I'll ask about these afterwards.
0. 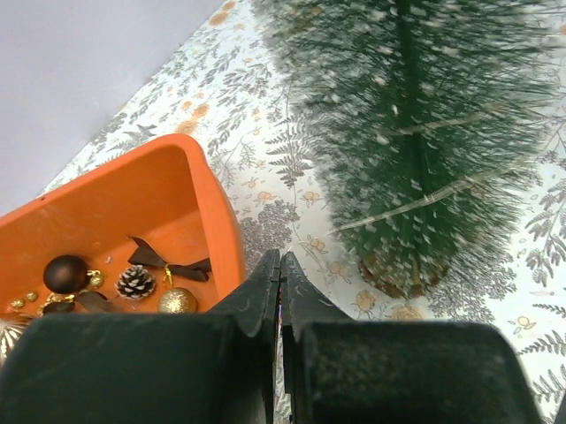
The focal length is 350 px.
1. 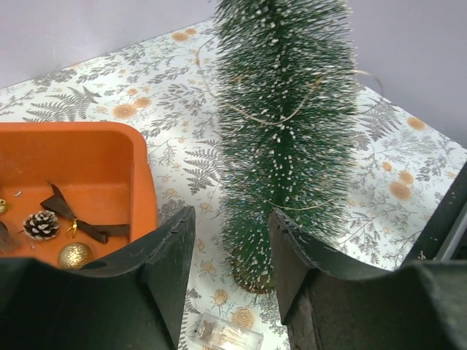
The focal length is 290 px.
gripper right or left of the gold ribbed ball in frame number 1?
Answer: Right
